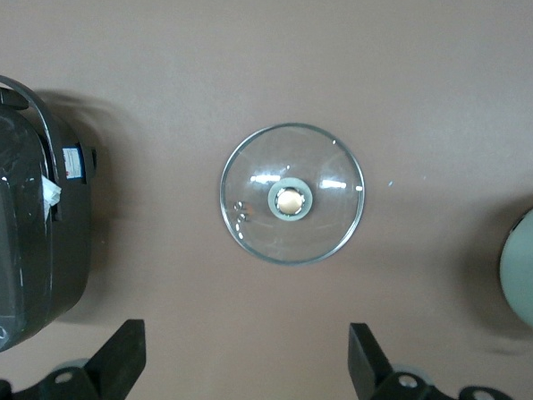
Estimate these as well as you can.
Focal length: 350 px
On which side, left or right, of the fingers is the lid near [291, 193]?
My answer: right.

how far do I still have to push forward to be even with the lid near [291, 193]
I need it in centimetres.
Close to 37.3 centimetres.

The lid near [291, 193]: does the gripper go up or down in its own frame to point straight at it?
Shift up.

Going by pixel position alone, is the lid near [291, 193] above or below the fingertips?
The lid near [291, 193] appears above the fingertips in the picture.

